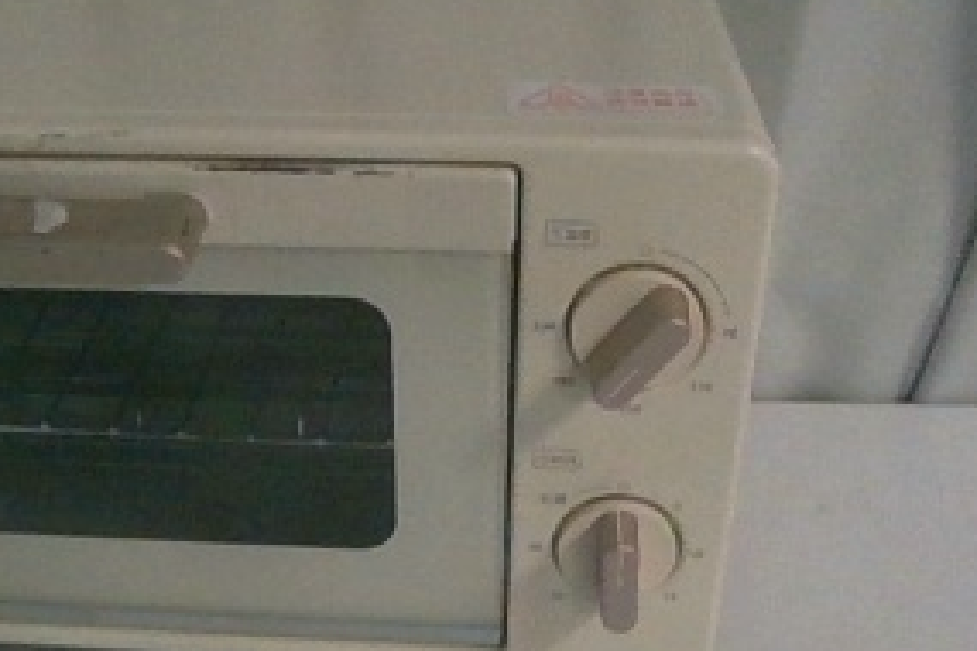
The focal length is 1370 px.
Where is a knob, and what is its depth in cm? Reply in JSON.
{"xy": [618, 546], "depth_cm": 38.4}
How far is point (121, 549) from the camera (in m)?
0.423
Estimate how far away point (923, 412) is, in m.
0.602
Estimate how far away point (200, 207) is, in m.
0.349
